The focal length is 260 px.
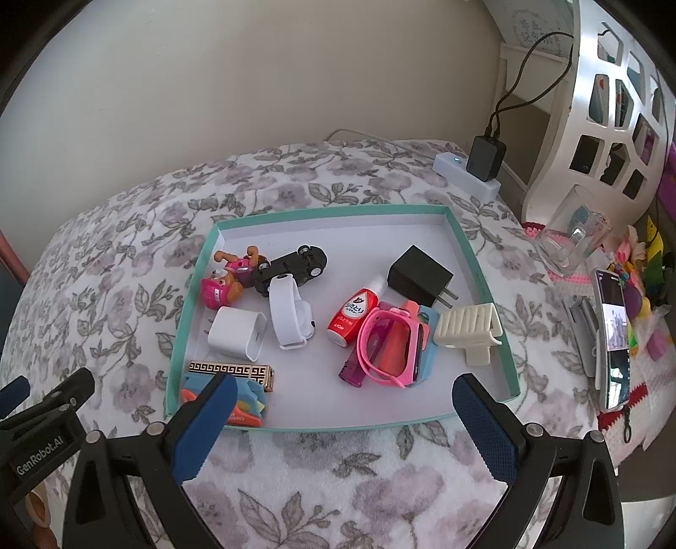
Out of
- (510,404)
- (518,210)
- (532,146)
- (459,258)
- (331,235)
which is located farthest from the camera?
(532,146)

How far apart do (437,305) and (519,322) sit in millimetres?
98

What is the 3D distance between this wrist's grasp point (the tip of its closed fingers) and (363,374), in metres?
0.08

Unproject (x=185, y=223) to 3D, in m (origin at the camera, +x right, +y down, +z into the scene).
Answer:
(-0.248, -0.118, 0.344)

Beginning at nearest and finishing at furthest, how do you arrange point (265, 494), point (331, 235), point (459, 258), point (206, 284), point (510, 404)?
point (265, 494)
point (510, 404)
point (206, 284)
point (459, 258)
point (331, 235)

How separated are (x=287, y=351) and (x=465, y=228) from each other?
0.27m

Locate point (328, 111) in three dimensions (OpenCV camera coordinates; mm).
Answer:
(-30, -386, 437)

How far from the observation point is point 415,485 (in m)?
0.16

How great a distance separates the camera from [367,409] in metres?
0.19

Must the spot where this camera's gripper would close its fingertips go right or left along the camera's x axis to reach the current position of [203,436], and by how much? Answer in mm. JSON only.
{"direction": "left", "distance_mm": 50}

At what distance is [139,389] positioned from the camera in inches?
7.98

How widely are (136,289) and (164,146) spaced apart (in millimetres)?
406

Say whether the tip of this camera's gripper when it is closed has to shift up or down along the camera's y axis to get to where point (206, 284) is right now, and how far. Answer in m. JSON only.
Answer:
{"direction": "up", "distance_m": 0.049}

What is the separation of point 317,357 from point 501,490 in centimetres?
20.6

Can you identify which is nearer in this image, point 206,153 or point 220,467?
point 220,467

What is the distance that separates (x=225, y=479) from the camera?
16.1 centimetres

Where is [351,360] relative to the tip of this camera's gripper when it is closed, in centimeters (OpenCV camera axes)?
(0.6, 1.4, 7.7)

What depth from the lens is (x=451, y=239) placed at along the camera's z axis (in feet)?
0.94

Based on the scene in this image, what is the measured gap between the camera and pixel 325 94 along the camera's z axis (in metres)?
0.41

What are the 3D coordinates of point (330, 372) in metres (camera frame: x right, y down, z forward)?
(-0.010, 0.062, 0.211)

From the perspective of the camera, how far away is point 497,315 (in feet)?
0.59

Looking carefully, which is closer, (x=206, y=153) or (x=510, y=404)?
(x=510, y=404)

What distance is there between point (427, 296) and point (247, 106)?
1.697 ft

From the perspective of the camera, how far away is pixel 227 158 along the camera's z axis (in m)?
0.46

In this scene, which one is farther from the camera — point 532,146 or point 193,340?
point 532,146

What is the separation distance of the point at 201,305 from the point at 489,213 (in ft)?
1.31

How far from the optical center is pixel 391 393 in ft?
0.65
